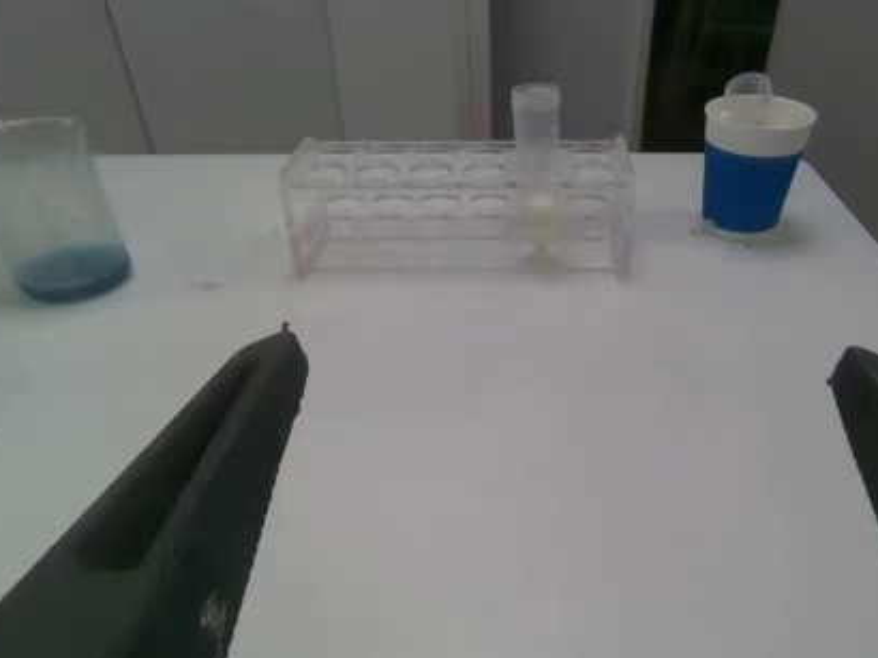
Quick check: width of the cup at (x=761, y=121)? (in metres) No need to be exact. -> 0.07
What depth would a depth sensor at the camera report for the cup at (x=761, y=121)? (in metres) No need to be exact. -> 0.49
